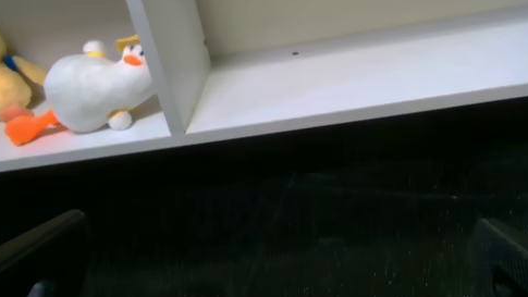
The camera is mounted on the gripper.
**closer to the fingers: the white plush duck or the white divider
Tell me briefly.**
closer: the white divider

